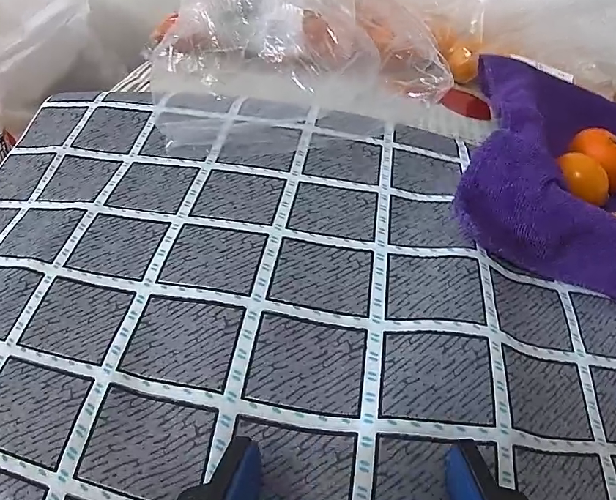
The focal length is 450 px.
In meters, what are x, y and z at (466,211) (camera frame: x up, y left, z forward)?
(0.017, -0.064, 0.178)

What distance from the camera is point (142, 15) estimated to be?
0.453 m

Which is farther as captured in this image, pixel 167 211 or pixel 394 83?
pixel 394 83

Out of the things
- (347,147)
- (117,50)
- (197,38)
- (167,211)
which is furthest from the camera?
(117,50)

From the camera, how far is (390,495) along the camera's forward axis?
10.7cm

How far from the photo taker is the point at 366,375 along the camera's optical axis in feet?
0.450

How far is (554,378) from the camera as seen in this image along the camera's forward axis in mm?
141

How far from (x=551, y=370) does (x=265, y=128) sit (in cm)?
17.8

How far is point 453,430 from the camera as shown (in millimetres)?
122

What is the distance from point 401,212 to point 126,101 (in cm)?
17.0

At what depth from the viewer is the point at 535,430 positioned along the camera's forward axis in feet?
0.406

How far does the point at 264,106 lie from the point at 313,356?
0.512 feet

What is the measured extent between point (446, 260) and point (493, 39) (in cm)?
27.6

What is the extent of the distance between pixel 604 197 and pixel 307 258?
163 millimetres

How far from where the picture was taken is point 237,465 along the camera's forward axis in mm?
94

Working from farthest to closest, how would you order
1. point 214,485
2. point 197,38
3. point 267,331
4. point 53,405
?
point 197,38, point 267,331, point 53,405, point 214,485

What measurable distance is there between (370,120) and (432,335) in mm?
145

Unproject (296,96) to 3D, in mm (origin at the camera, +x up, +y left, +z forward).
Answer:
(90, 8, 252)

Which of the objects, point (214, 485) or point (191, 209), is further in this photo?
point (191, 209)

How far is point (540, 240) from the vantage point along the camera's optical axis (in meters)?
0.172

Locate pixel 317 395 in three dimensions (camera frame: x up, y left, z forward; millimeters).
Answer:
(-44, -3, 131)

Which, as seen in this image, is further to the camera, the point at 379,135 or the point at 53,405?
the point at 379,135

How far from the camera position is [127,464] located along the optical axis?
108 millimetres
